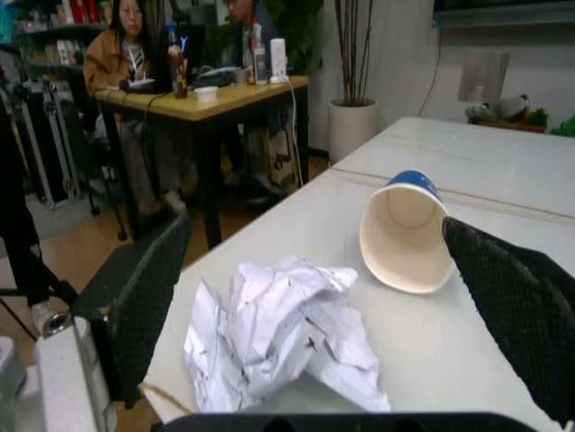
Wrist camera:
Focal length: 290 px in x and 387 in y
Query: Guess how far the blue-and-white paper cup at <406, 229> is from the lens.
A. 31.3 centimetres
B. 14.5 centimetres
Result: A.
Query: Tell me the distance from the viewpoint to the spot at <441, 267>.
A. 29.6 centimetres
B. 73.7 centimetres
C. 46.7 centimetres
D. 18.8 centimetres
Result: A.
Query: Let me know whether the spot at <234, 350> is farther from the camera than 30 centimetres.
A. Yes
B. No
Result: B.
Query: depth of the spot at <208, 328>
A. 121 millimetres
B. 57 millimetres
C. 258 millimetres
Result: C.
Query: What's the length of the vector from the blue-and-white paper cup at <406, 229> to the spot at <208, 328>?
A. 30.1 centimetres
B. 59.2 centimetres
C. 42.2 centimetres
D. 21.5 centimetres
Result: D.
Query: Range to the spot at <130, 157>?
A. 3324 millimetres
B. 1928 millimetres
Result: B.
